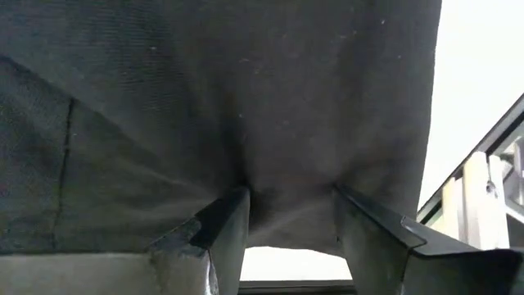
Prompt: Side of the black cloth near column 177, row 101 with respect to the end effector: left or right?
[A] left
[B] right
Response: A

